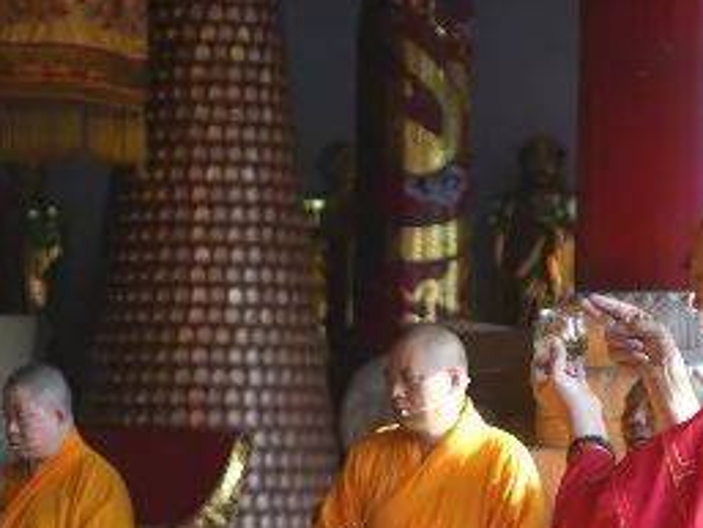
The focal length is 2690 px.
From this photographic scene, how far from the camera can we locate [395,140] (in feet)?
33.9

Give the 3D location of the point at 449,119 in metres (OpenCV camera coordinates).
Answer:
(0.37, -0.55, 10.33)

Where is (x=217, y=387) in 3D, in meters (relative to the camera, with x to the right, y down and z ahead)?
(-0.45, 0.41, 8.94)

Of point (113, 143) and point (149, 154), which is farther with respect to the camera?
point (149, 154)

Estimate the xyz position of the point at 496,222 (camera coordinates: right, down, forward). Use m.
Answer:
(0.63, -0.18, 11.88)

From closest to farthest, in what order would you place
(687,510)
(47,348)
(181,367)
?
(687,510) → (181,367) → (47,348)

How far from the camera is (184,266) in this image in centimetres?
898

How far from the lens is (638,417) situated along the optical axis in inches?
221

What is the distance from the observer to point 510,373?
6647 millimetres

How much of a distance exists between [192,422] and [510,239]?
10.4 feet

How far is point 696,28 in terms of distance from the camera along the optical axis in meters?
6.05

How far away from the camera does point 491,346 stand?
6705 millimetres

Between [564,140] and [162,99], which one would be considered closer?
[162,99]

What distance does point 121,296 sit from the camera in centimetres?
907

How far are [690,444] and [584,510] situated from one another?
0.25 m

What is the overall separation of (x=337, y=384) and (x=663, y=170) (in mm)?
5223

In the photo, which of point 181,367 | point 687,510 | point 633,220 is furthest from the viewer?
point 181,367

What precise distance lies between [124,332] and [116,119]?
76.5 inches

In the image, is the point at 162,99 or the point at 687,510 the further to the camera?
the point at 162,99

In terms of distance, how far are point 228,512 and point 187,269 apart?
4.49 feet

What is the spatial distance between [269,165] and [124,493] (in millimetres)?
2741

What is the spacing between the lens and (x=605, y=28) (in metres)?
6.16

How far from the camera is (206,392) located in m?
8.94
